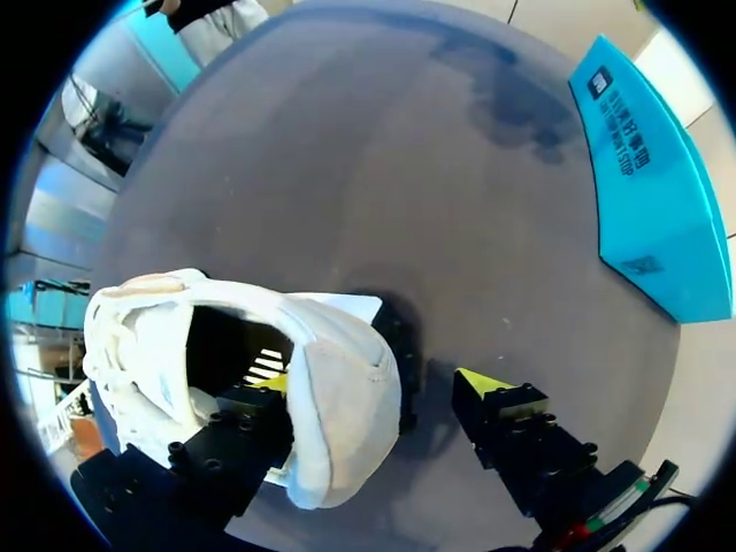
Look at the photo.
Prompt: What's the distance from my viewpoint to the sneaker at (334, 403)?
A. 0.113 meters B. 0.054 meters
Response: B.

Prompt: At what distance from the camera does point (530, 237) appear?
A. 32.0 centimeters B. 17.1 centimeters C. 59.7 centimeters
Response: B.

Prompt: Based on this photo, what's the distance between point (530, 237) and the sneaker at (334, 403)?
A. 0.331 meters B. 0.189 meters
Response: B.

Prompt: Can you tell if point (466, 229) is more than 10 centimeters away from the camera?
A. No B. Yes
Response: B.

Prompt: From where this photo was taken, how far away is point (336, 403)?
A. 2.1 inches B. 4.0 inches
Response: A.

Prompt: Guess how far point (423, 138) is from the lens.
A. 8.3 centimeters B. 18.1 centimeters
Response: B.

